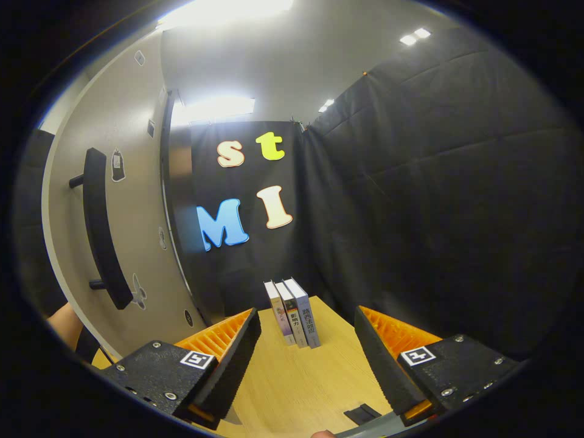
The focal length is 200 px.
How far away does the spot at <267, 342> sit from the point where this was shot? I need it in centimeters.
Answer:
Approx. 53.3 cm
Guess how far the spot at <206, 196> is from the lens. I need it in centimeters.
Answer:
Approx. 104.9 cm
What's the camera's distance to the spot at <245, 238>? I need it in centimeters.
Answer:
Approx. 106.2 cm
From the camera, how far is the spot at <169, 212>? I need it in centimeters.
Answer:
Approx. 35.8 cm
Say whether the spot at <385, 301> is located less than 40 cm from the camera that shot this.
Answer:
No
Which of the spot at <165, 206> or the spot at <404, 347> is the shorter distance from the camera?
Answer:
The spot at <404, 347>
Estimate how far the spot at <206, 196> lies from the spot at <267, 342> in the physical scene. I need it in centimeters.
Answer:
Approx. 91.3 cm
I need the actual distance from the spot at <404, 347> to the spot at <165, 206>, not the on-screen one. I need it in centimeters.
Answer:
Approx. 45.7 cm
